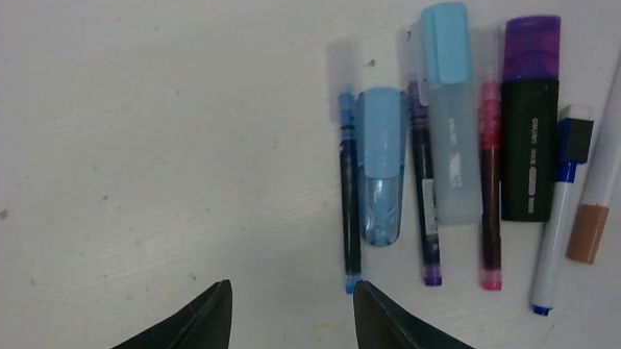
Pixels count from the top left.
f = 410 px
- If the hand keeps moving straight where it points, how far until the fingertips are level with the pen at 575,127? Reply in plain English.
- Projected onto the approach axis, the distance from the fingertips to the pen at 575,127 comes to 9.0 cm.
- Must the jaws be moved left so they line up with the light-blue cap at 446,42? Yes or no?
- No
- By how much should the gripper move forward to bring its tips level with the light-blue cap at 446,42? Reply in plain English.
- Along the tool axis, the light-blue cap at 446,42 sits beyond the tool tip by 12.6 cm.
